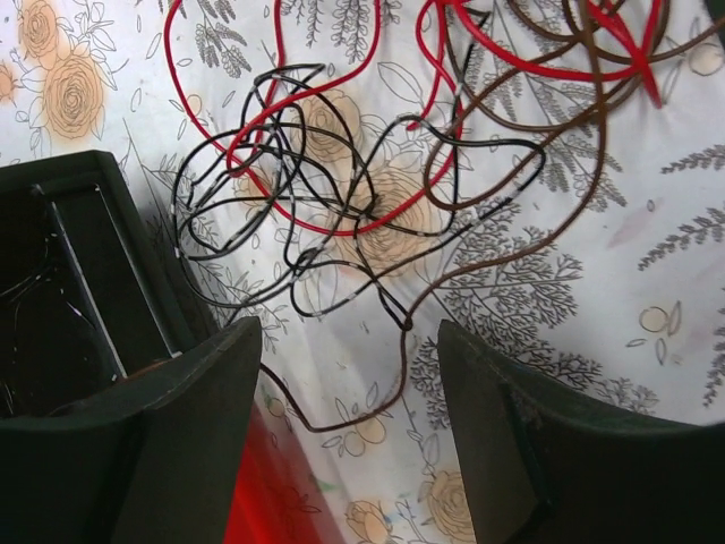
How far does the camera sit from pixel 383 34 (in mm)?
153

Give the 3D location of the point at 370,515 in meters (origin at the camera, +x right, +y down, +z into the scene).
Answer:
(0.007, 0.093, 0.173)

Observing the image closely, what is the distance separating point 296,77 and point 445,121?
0.199ft

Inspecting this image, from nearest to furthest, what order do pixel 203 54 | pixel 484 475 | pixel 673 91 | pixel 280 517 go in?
pixel 484 475, pixel 673 91, pixel 280 517, pixel 203 54

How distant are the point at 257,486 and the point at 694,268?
0.157m

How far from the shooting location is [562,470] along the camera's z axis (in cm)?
6.2

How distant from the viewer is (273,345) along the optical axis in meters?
0.183

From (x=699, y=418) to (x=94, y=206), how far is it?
0.697 feet

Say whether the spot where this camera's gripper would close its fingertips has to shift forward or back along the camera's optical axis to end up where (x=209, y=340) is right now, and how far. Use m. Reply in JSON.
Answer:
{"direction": "back", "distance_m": 0.031}

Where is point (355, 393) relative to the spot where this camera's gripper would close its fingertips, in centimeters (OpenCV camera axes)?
(0.2, 2.7, 2.1)

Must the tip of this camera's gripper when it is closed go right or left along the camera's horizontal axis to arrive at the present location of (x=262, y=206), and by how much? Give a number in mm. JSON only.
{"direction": "left", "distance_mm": 35}

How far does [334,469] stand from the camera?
0.177m

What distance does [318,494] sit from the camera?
0.594 ft

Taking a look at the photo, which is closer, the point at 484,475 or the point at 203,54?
the point at 484,475

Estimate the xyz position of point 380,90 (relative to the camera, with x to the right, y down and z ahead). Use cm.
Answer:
(0.9, -6.5, 15.6)

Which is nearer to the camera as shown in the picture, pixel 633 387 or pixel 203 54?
pixel 633 387

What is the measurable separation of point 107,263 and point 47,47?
0.454 ft

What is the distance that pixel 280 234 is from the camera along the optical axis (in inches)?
6.95

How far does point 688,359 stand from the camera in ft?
0.419

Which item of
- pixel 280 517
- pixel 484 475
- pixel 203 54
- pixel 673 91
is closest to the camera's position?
pixel 484 475

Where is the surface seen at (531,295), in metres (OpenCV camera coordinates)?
(0.057, 0.006, 0.143)

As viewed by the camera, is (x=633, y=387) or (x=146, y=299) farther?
(x=146, y=299)

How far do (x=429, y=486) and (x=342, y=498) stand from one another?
3.8 centimetres

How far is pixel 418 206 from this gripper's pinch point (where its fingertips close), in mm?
48

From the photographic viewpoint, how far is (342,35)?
159 mm

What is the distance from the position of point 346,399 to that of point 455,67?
0.124 metres

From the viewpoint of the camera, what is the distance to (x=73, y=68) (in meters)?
0.213
